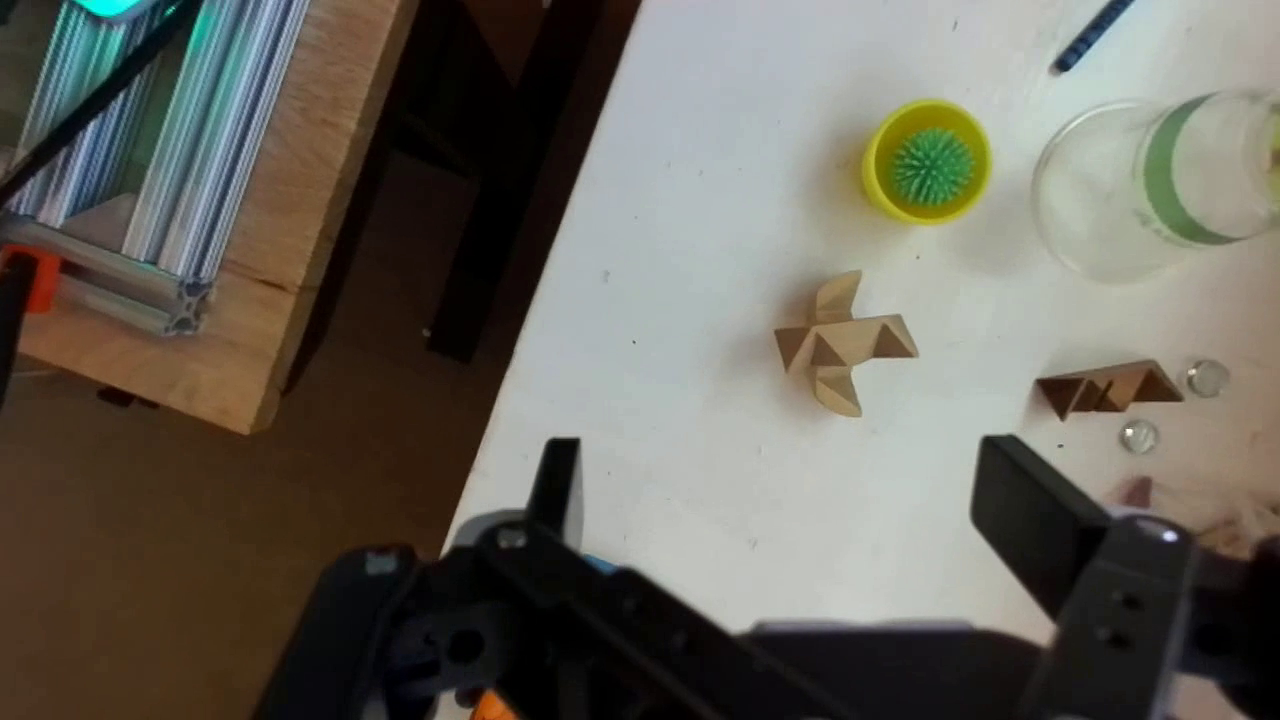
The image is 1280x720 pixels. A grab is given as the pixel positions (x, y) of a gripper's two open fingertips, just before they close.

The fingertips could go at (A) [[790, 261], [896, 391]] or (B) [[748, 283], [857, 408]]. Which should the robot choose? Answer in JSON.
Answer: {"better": "A", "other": "blocked"}

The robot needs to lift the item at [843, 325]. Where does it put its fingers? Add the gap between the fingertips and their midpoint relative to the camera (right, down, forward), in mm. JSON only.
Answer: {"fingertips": [[821, 253], [841, 382]], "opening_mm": 65, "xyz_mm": [92, -23, 363]}

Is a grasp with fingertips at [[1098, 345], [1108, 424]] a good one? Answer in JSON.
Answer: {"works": true}

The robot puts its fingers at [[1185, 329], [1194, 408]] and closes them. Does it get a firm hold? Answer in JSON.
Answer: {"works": false, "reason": "misses"}

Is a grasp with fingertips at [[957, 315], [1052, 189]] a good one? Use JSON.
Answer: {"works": false, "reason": "misses"}

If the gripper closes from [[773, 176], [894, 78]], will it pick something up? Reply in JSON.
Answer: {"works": false, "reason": "slips"}

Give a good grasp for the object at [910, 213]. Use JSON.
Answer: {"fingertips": [[878, 97], [938, 246]]}

